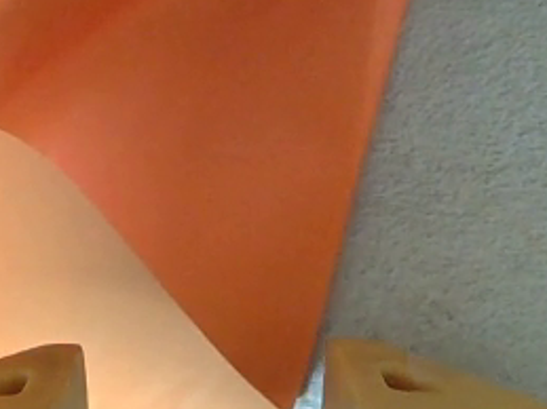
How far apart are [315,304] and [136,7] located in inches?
1.56

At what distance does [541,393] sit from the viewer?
0.097 metres

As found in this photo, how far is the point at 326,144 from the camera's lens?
9.2 centimetres

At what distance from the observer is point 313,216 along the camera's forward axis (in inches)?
3.74

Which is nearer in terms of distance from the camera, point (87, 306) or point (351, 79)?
point (351, 79)

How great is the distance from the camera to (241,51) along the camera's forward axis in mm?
88

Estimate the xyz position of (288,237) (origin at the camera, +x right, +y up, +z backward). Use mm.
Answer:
(2, -3, -96)

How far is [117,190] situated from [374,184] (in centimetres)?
3.0

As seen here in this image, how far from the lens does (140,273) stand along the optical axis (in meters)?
0.108

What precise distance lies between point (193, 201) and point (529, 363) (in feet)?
0.134

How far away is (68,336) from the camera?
116mm

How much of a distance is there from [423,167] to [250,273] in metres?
0.023

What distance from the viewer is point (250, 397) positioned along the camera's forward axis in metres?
0.110

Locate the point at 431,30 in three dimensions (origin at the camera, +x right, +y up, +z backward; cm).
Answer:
(1.7, 1.8, -8.8)

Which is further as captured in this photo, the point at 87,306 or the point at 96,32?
the point at 87,306

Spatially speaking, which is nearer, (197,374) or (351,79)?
(351,79)

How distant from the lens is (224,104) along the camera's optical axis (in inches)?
3.56

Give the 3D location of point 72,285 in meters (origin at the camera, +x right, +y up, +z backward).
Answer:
(-0.027, -0.011, -0.112)

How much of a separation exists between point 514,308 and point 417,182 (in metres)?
0.017

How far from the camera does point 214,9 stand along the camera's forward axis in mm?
86
